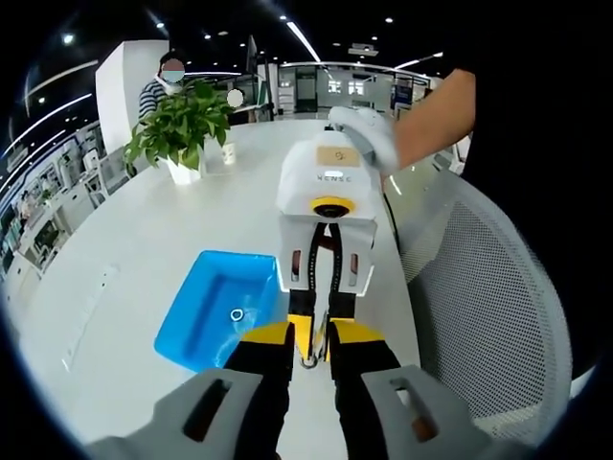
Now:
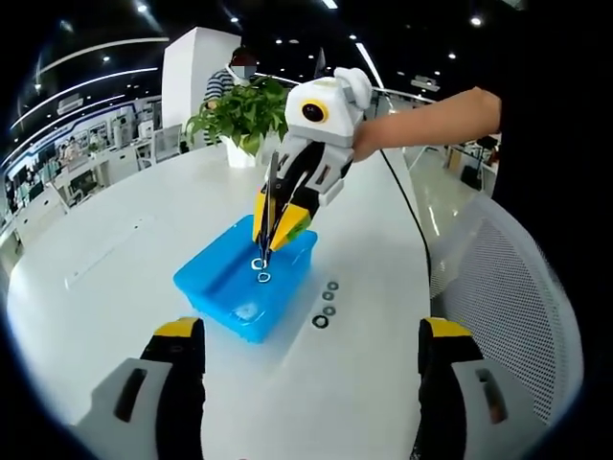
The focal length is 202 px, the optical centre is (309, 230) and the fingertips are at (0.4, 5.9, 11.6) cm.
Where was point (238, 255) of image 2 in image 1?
[204, 298]
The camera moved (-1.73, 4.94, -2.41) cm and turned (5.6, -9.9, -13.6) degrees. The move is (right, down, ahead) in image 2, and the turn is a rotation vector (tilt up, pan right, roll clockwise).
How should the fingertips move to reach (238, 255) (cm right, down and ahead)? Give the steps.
Match in image 1: (204, 298)
Lens distortion: too large to triangulate
Depth by eye ≈ 29.6 cm
Right of the camera ≈ -11.0 cm
Down from the camera ≈ 3.8 cm
From the fingertips = (right, down, depth) - fingertips = (-11.0, 3.8, 29.6) - (0.4, 5.9, 11.6) = (-11.4, -2.1, 18.0) cm
Would closing now pinch that exact spot? no
